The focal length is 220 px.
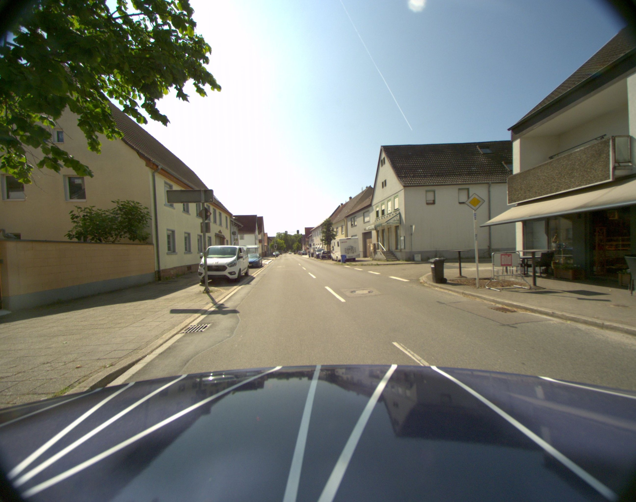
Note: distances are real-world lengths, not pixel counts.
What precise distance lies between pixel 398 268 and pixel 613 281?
10072 millimetres

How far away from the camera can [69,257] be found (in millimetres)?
7604

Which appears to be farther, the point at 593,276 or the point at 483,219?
the point at 483,219

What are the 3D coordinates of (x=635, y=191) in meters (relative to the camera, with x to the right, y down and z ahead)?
(8.19, -1.61, 5.78)

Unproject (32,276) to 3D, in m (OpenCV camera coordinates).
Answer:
(-8.38, 0.67, 6.52)

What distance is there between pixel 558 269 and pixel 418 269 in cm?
686

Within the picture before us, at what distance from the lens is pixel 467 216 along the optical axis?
2015cm

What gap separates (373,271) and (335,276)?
3104 mm

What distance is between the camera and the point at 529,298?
6.18 meters

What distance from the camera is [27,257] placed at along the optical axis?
641 centimetres

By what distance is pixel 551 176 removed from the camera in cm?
796

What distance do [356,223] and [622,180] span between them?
95.6 feet

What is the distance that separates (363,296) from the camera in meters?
7.92

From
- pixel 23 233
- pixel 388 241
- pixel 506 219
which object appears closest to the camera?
pixel 506 219

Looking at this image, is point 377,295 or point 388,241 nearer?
point 377,295

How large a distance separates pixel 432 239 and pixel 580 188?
13440 millimetres

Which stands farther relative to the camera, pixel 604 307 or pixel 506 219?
pixel 506 219

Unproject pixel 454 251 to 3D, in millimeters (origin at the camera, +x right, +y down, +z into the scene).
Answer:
(12260, -214, 20244)

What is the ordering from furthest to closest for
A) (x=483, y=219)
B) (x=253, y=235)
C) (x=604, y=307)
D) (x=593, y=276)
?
(x=253, y=235), (x=483, y=219), (x=593, y=276), (x=604, y=307)

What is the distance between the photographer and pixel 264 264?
94.9 ft

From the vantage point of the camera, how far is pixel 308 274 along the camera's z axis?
49.9 ft

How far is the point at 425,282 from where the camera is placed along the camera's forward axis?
951 centimetres

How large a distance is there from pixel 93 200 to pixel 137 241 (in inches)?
139
